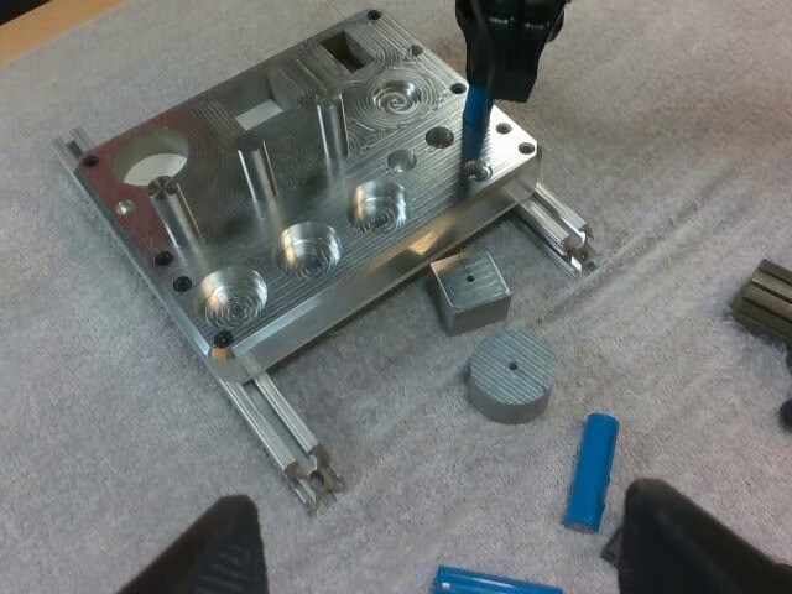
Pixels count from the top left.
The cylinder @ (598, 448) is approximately 0.7 inches in width.
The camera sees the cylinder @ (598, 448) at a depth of 16.5 inches.
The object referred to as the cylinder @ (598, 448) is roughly 2.6 inches long.
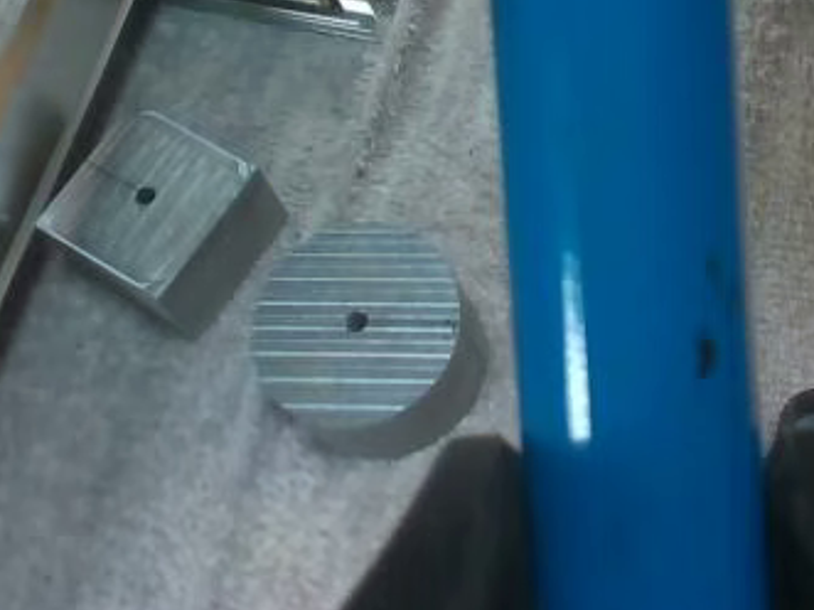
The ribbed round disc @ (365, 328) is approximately 1.9 inches in width.
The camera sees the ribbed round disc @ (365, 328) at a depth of 13.3 inches.
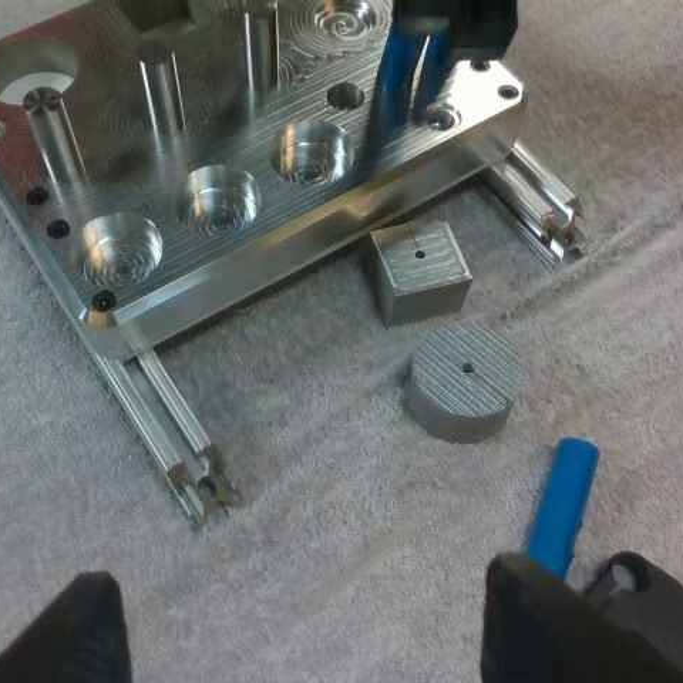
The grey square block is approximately 1.8 inches in width.
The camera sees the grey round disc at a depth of 15.1 inches.
